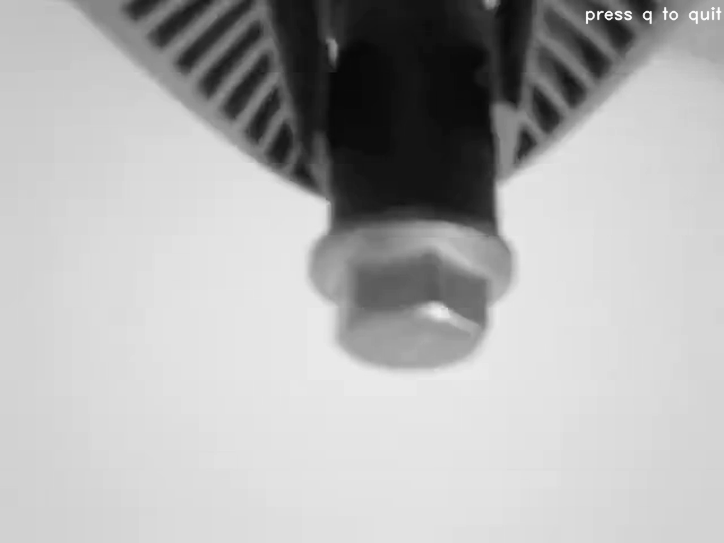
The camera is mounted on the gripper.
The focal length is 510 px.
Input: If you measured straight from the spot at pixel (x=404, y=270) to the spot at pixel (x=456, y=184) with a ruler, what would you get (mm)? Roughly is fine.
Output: 20 mm
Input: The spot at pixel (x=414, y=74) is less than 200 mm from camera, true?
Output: Yes
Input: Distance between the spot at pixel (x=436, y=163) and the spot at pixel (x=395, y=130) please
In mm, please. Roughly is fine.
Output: 12 mm
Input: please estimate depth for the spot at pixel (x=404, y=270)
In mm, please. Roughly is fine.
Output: 101 mm
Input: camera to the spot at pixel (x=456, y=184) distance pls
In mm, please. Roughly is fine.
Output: 102 mm
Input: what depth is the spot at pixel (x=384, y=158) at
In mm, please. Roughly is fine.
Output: 106 mm
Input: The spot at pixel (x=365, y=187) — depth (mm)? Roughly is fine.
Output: 105 mm
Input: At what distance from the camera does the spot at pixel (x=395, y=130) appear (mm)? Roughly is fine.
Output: 108 mm
